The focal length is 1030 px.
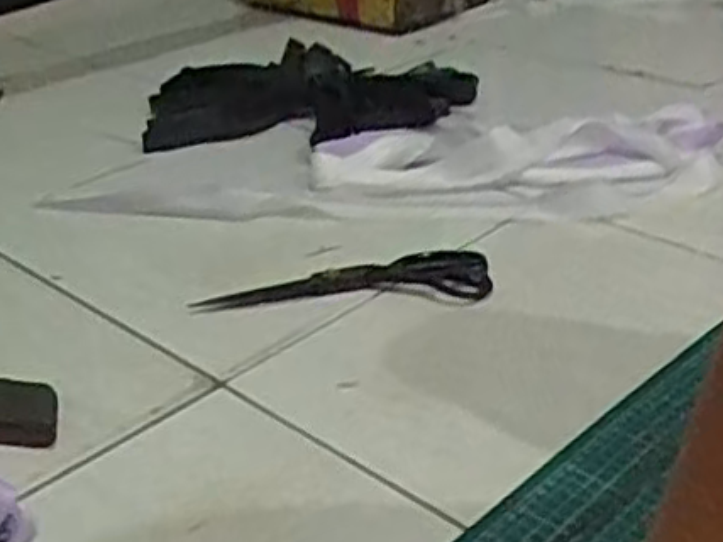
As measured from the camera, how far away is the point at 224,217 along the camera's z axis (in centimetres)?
96.9

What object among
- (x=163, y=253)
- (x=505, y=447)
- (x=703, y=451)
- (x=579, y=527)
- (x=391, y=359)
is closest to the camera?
(x=703, y=451)

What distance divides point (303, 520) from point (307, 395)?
133mm

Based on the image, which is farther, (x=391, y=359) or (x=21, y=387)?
(x=391, y=359)

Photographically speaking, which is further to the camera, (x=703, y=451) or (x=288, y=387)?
(x=288, y=387)

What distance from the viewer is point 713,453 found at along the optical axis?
0.232 m

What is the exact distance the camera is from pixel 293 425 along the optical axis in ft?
2.307

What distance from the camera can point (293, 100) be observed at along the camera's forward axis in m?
1.194

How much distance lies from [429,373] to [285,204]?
0.999 feet

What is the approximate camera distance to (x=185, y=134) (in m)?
1.150

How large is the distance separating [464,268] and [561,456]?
0.239 meters

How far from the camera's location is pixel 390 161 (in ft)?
3.502

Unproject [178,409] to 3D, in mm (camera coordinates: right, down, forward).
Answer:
(-127, 96, 716)

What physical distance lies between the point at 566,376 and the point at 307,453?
0.199 meters

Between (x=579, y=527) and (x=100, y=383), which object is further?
(x=100, y=383)

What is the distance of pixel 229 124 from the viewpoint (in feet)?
3.741

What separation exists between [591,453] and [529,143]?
50.0 centimetres

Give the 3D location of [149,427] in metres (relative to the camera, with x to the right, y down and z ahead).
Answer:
(-0.144, 0.107, 0.701)

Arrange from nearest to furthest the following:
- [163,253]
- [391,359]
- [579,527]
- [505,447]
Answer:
1. [579,527]
2. [505,447]
3. [391,359]
4. [163,253]

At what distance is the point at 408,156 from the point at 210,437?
47.6cm

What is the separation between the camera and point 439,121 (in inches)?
47.34

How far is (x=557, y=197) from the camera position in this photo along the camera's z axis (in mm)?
1005

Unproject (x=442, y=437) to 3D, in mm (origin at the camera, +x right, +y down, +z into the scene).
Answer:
(54, 110, 685)
